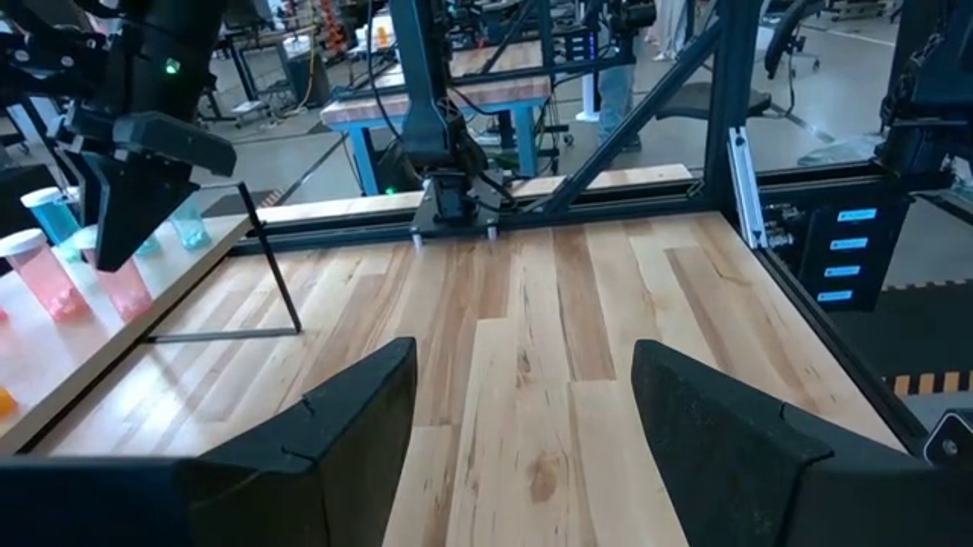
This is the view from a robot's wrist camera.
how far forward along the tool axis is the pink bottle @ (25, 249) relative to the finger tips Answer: It's 21.8 cm.
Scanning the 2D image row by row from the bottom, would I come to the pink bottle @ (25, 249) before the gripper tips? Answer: No.
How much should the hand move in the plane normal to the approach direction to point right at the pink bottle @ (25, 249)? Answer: Go 32.5 cm to the left and 3.9 cm down.
